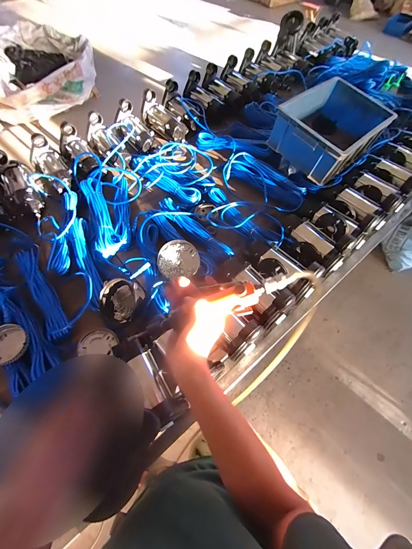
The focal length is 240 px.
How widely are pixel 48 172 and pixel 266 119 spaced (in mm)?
1059

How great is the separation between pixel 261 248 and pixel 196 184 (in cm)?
40.8

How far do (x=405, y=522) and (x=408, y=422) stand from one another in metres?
0.46

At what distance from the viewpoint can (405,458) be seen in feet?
4.32

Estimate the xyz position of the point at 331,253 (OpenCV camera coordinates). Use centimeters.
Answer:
(39.3, -6.5, 76.7)

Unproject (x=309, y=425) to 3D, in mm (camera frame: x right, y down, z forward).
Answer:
(590, 860, 1388)

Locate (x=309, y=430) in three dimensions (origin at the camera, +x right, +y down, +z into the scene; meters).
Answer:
(0.587, 0.880, 1.380)

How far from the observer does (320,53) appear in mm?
1559

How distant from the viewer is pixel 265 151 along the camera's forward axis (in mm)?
1054

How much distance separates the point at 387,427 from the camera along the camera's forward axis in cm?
137.7

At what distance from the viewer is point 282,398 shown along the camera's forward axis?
1448 mm

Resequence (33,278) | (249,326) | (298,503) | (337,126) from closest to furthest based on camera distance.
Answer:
(298,503)
(249,326)
(33,278)
(337,126)

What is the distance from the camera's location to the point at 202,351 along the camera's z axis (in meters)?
0.36

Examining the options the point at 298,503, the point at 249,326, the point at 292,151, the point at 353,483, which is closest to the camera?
the point at 298,503

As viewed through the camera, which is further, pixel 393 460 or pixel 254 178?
pixel 393 460

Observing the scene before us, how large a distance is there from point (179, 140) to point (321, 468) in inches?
73.36

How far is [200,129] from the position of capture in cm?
120.2

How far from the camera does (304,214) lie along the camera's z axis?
0.89 meters

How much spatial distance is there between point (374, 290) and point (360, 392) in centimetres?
74.5

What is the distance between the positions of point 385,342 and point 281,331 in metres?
1.38

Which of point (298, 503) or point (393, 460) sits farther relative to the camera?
point (393, 460)

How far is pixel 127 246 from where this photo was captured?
89.7 cm

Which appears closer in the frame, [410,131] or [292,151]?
[292,151]
